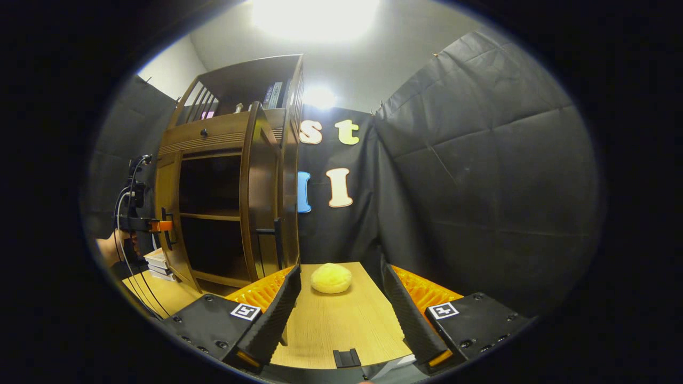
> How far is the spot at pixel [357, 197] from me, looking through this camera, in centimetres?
about 129.9 centimetres
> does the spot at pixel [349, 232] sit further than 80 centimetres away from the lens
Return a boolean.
true
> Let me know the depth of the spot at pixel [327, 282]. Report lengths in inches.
about 23.4 inches
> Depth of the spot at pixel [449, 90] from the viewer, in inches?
about 20.6 inches
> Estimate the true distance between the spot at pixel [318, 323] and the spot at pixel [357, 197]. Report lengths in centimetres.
about 102.6 centimetres
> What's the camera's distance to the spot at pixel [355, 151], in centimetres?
about 134.0 centimetres
